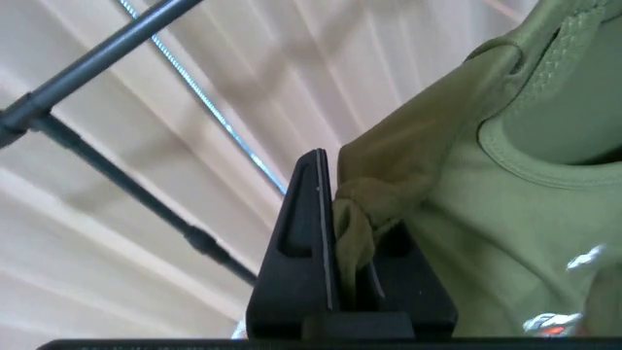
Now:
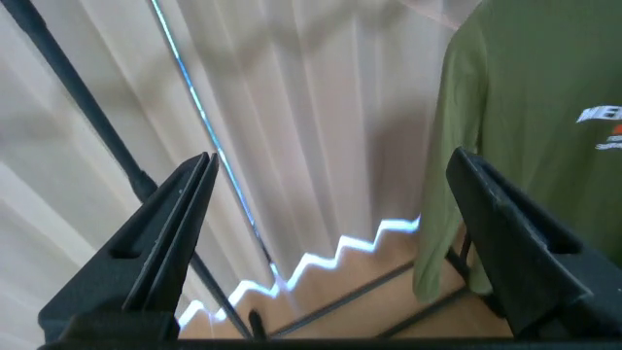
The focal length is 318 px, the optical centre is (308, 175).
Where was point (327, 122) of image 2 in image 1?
[366, 117]
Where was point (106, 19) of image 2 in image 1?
[139, 89]
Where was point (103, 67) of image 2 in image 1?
[148, 127]
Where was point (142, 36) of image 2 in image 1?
[171, 93]
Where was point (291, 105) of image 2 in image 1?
[324, 111]
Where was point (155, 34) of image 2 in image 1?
[182, 88]
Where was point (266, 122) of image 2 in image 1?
[304, 135]
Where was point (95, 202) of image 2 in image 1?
[174, 235]
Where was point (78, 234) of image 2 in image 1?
[168, 262]
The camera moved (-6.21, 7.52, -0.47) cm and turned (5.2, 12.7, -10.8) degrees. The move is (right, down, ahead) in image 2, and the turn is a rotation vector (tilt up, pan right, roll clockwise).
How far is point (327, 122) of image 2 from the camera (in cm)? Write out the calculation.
Match in image 1: (366, 117)
Lens distortion: small
Corrected for the turn = (366, 117) rotated by (-5.2, -12.7, 10.8) degrees = (302, 152)
Shift in y = 152 − 122 = 30 px
Pixels from centre = 152 − 175 = -23 px
Depth = (focal length × move down − pixels from centre × move ahead) / shift = (318 × 7.52 − (-23) × (-0.47)) / 30 = (2391.36 − 10.81) / 30 = 2380.55 / 30 = 79.4 cm
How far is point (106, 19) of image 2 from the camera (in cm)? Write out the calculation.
Match in image 1: (139, 89)
Lens distortion: small
Corrected for the turn = (139, 89) rotated by (-5.2, -12.7, 10.8) degrees = (62, 68)
Shift in y = 68 − 19 = 49 px
Pixels from centre = 68 − 175 = -107 px
Depth = (focal length × move down − pixels from centre × move ahead) / shift = (318 × 7.52 − (-107) × (-0.47)) / 49 = (2391.36 − 50.29) / 49 = 2341.07 / 49 = 47.8 cm
